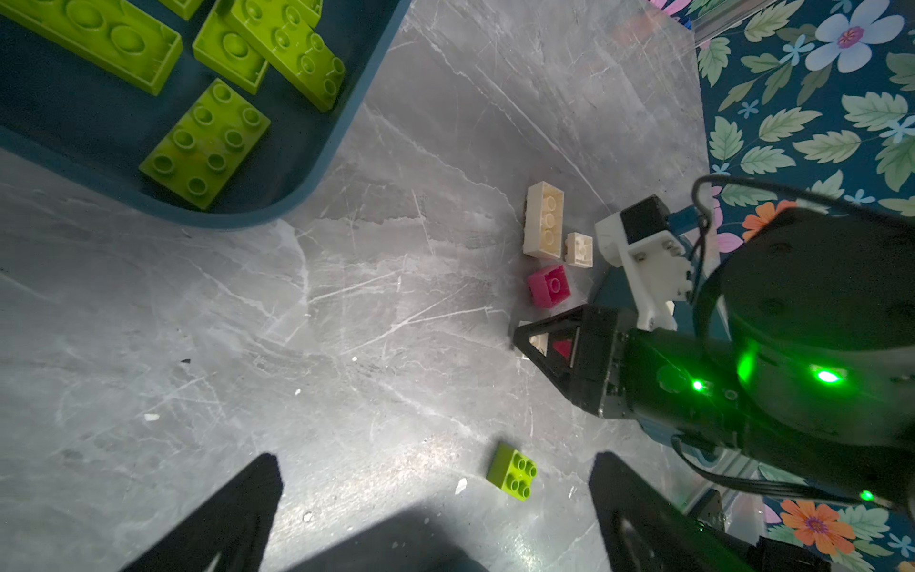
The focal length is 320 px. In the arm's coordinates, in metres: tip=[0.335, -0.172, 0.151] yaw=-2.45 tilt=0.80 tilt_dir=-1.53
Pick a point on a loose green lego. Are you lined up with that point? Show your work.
Loose green lego: at (513, 471)
Where the gripper would land if lowered vertically: (327, 399)
Gap right in the picture: about 0.150 m
Gap up in the picture: about -0.067 m
Picture right, in the arm's axes = (cos(yaw), sin(yaw)) = (cos(-2.45), sin(-2.45)) = (-0.770, -0.638)
Picture up, in the arm's axes = (-sin(yaw), cos(yaw)) = (0.638, -0.770)
Move = gap right * picture right + gap up * picture up = 0.150 * (-0.770, -0.638) + (-0.067) * (0.638, -0.770) = (-0.158, -0.044) m
New position = tip + move = (0.335, -0.172) + (-0.158, -0.044) = (0.177, -0.216) m
Distance to move = sqrt((-0.158)^2 + (-0.044)^2) = 0.164 m
Lined up (within 0.02 m)? 0.164 >= 0.02, so no
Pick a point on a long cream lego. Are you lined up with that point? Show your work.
Long cream lego: at (543, 227)
Where the gripper would land if lowered vertically: (327, 399)
Gap right in the picture: about 0.187 m
Gap up in the picture: about 0.133 m
Picture right, in the arm's axes = (cos(yaw), sin(yaw)) = (cos(-2.45), sin(-2.45)) = (-0.770, -0.638)
Picture up, in the arm's axes = (-sin(yaw), cos(yaw)) = (0.638, -0.770)
Move = gap right * picture right + gap up * picture up = 0.187 * (-0.770, -0.638) + 0.133 * (0.638, -0.770) = (-0.059, -0.222) m
New position = tip + move = (0.335, -0.172) + (-0.059, -0.222) = (0.276, -0.394) m
Distance to move = sqrt((-0.059)^2 + (-0.222)^2) = 0.230 m
Lined up (within 0.02 m)? 0.230 >= 0.02, so no
